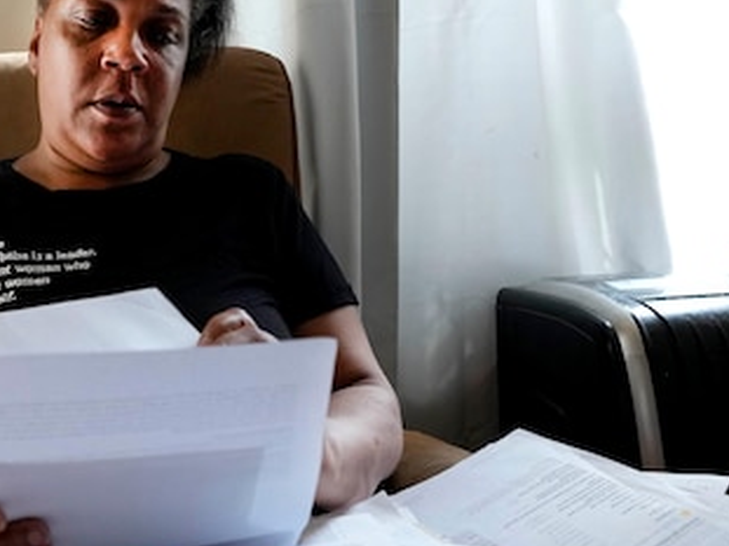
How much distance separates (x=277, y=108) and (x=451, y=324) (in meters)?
0.36

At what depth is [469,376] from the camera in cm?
138

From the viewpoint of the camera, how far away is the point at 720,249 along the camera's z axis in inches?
58.2

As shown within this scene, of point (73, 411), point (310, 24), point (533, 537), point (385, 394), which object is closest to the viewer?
point (73, 411)

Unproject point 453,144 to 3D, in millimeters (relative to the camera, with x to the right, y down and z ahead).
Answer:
(107, -164, 1373)

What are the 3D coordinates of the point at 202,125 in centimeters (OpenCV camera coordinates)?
(-18, -17, 119)

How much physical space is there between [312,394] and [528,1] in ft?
3.08

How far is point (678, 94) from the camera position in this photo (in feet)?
4.85

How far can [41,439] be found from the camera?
511 millimetres

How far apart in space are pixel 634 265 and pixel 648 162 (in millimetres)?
133

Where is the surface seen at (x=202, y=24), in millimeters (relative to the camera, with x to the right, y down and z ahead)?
(-178, -274, 1145)

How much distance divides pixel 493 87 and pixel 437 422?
0.43 metres

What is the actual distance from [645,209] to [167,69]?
2.28ft

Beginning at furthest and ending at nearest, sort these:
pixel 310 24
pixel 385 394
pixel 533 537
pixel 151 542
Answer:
pixel 310 24 → pixel 385 394 → pixel 533 537 → pixel 151 542

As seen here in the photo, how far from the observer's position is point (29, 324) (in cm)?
62

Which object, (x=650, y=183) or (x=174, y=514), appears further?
(x=650, y=183)

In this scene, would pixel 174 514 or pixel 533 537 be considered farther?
pixel 533 537

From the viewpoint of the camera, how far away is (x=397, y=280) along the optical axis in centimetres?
133

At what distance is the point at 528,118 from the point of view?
140 cm

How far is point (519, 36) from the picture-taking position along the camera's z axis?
1.39 m

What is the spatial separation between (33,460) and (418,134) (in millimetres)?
918

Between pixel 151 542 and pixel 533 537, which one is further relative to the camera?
pixel 533 537

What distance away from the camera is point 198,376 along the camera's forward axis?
1.73ft
